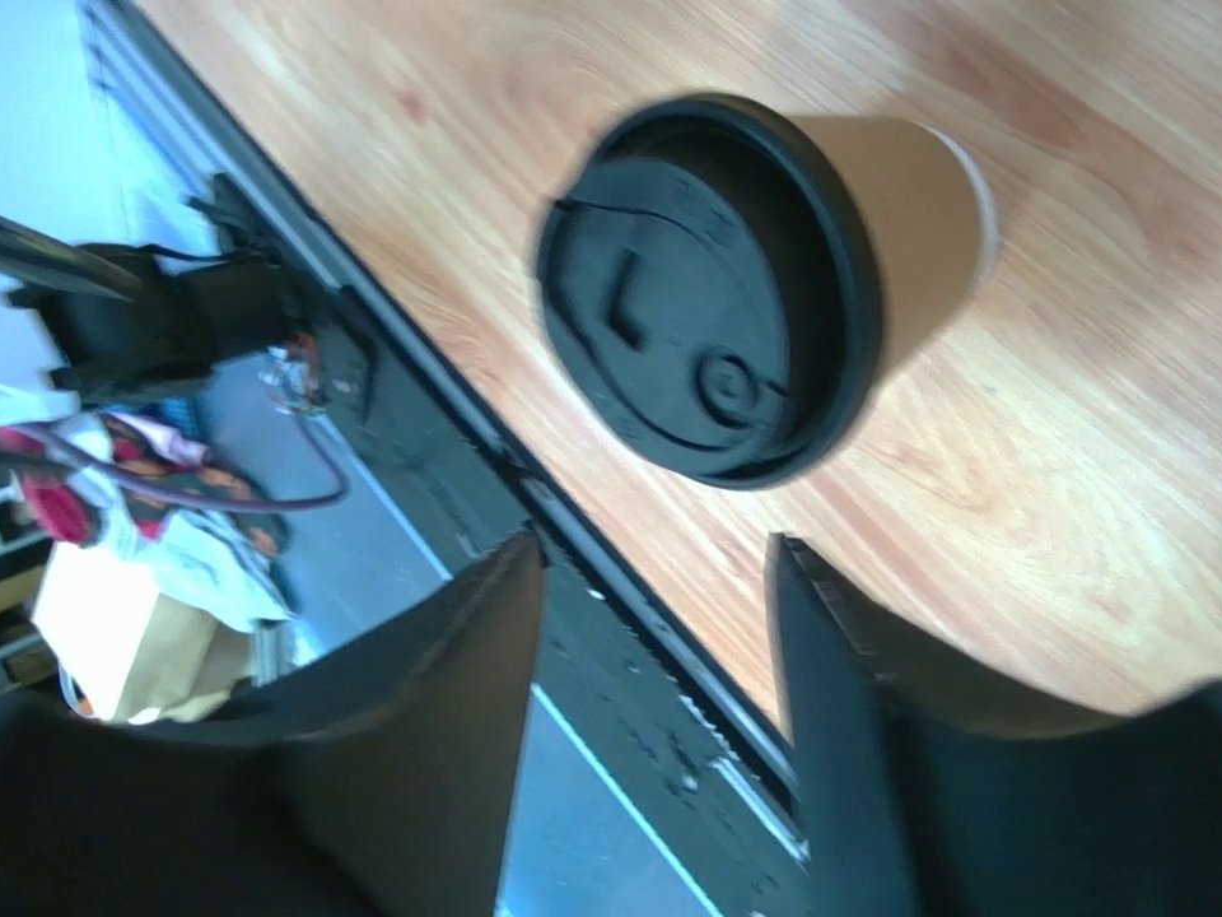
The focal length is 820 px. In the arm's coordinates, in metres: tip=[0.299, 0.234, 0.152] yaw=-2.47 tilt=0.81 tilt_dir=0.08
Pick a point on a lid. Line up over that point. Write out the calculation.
Lid: pixel (704, 246)
Where the gripper would land: (795, 461)
Offset right in the picture ≈ -0.017 m
Offset up in the picture ≈ 0.046 m
Picture right, in the arm's axes = (cos(yaw), sin(yaw)) = (cos(-2.47), sin(-2.47)) = (-0.783, -0.622)
Picture up, in the arm's axes = (-sin(yaw), cos(yaw)) = (0.622, -0.783)
Move = offset right · picture right + offset up · picture up = -0.017 · (-0.783, -0.622) + 0.046 · (0.622, -0.783) = (0.042, -0.025) m
Target = tip + move = (0.299, 0.234) + (0.042, -0.025) = (0.341, 0.209) m
Length of the move = √(0.042² + (-0.025)²) = 0.049 m
Already lined up (within 0.02 m)? 0.049 ≥ 0.02, so no
